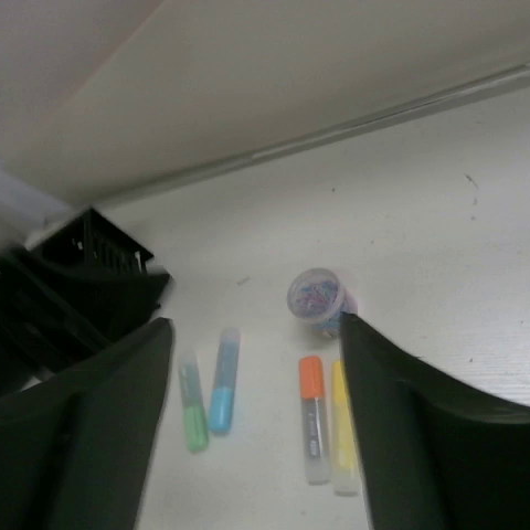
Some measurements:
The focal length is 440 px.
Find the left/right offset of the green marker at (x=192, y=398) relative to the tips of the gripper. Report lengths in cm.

Roughly 8.4cm to the left for the green marker at (x=192, y=398).

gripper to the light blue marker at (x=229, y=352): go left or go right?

Looks like left.

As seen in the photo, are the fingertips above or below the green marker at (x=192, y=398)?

In the photo, the fingertips are above the green marker at (x=192, y=398).

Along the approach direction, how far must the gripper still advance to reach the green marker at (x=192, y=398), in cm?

Roughly 12.5cm ahead of the tips.

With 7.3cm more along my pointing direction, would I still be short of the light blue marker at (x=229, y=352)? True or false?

true

